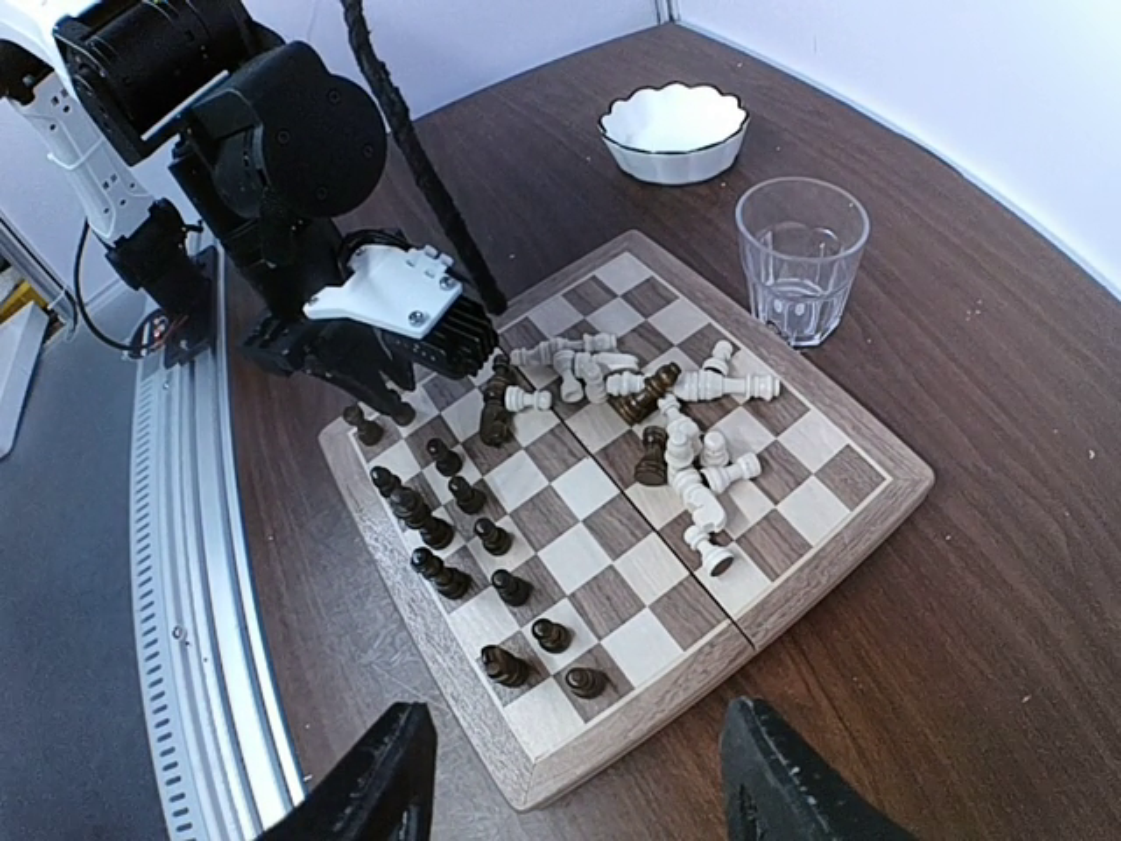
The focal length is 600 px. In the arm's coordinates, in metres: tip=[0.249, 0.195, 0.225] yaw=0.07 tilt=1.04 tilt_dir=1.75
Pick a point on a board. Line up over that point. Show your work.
Board: at (668, 629)
Going straight down, the gripper lands at: (655, 765)
Gap right in the picture ≈ 0.012 m
Gap up in the picture ≈ 0.066 m
Picture right, in the arm's axes = (cos(yaw), sin(yaw)) = (cos(0.07), sin(0.07)) = (0.998, 0.070)
Picture up, in the arm's axes = (-sin(yaw), cos(yaw)) = (-0.070, 0.998)
Move = gap right × picture right + gap up × picture up = 0.012 × (0.998, 0.070) + 0.066 × (-0.070, 0.998) = (0.007, 0.067) m
Target = tip + move = (0.249, 0.195) + (0.007, 0.067) = (0.256, 0.262) m
Distance to move = √(0.007² + 0.067²) = 0.067 m
Lined up already (within 0.02 m)? 0.067 ≥ 0.02, so no
